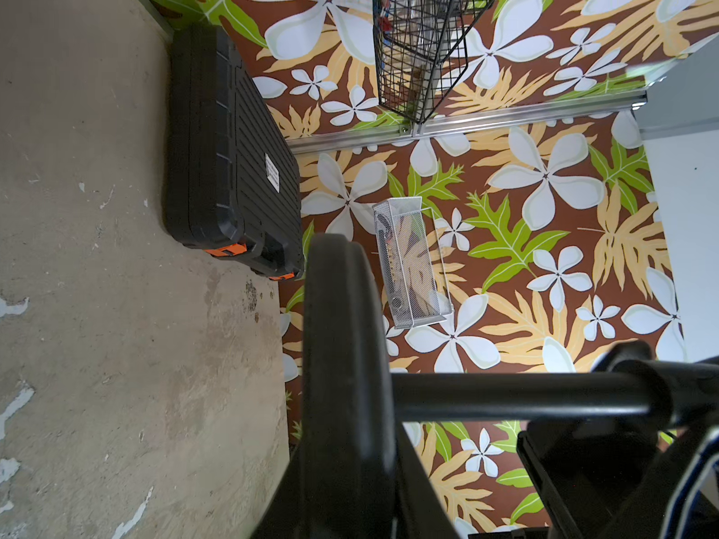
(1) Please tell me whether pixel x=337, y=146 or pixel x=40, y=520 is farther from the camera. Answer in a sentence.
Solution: Of pixel x=337, y=146 and pixel x=40, y=520, the more remote from the camera is pixel x=337, y=146.
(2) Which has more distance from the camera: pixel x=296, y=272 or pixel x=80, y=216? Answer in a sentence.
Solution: In terms of distance to the camera, between pixel x=80, y=216 and pixel x=296, y=272 the larger belongs to pixel x=296, y=272.
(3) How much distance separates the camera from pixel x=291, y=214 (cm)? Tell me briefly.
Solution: The camera is separated from pixel x=291, y=214 by 62.9 cm.
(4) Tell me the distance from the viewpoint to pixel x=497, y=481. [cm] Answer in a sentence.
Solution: Relative to the camera, pixel x=497, y=481 sits at a depth of 71.8 cm.
